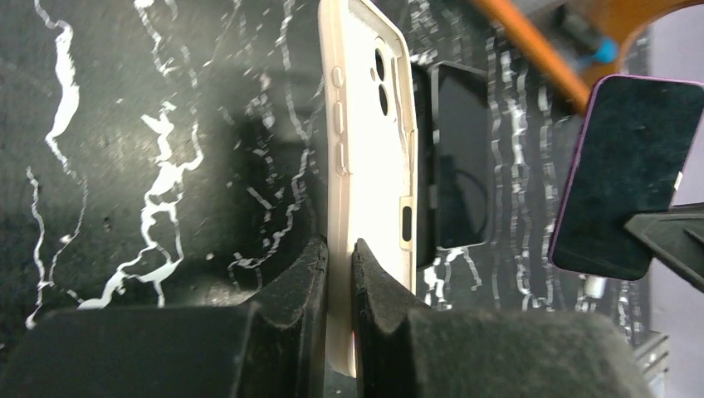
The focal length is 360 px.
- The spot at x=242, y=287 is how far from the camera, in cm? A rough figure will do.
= 20
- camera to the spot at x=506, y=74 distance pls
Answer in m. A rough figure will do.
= 0.34
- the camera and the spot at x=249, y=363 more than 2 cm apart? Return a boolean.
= true
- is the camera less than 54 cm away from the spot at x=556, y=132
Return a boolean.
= true
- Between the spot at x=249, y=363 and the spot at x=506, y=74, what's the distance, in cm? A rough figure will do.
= 37
